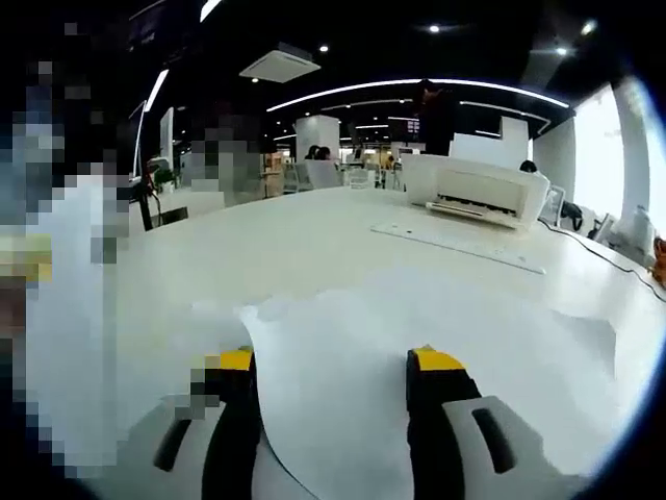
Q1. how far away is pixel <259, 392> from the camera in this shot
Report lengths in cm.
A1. 9.5 centimeters.

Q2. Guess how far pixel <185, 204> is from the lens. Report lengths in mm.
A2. 1547 millimeters.

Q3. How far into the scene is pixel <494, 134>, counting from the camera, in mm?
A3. 3883 millimeters.

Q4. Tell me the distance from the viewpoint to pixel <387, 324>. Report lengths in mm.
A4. 148 millimeters.

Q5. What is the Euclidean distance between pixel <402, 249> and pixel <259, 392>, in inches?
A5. 9.5 inches.

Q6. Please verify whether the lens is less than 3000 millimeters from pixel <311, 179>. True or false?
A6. True.

